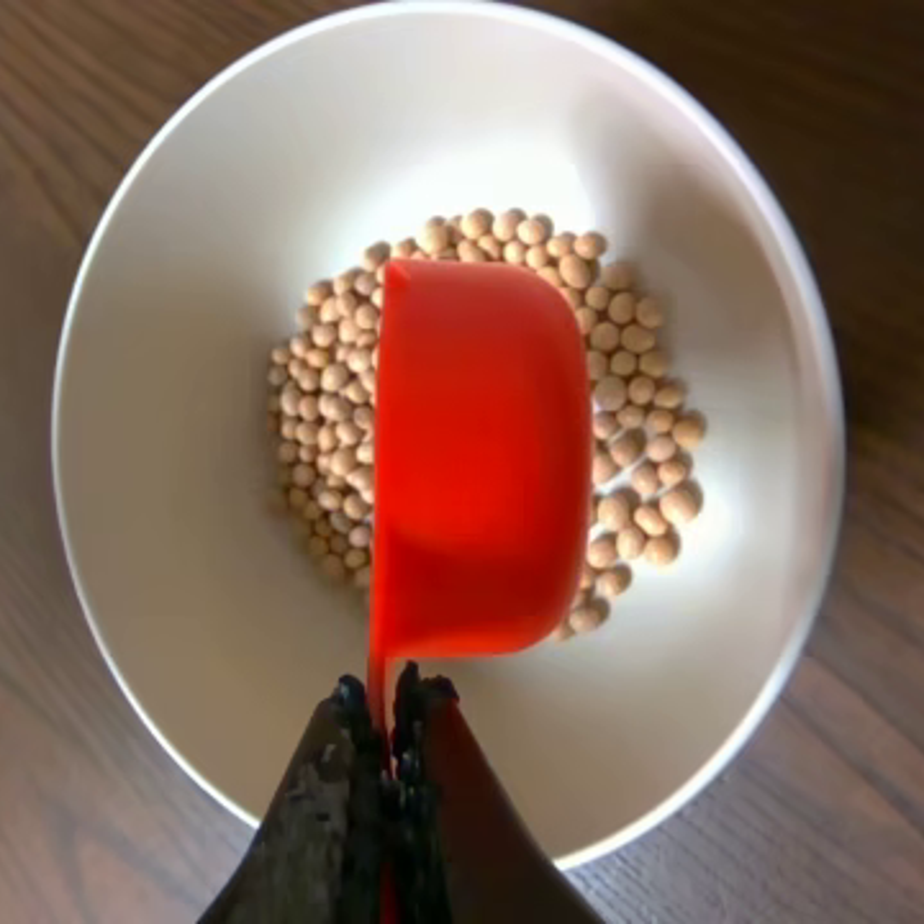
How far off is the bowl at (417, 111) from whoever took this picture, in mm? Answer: 181 mm.
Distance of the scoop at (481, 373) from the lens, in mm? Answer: Looks like 98 mm.
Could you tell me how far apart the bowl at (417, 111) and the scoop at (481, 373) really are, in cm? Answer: About 10.5 cm.
